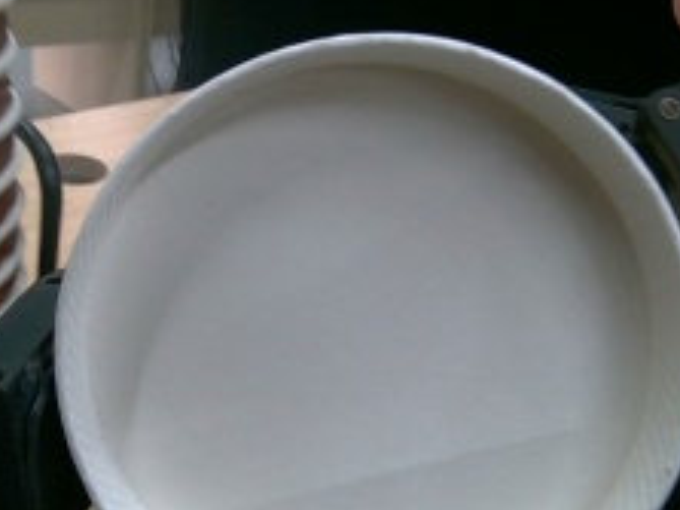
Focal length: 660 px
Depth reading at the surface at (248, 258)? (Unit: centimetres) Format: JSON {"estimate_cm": 8.4}
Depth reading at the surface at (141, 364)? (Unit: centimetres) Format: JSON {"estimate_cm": 8.2}
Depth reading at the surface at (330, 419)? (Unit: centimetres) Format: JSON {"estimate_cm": 8.5}
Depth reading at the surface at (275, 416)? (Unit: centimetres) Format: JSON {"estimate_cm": 8.5}
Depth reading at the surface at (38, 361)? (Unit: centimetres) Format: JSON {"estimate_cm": 7.4}
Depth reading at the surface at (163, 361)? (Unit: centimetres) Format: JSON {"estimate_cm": 8.3}
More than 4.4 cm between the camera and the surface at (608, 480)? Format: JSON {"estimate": true}
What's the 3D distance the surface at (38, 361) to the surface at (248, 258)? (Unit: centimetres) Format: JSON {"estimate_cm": 2.8}
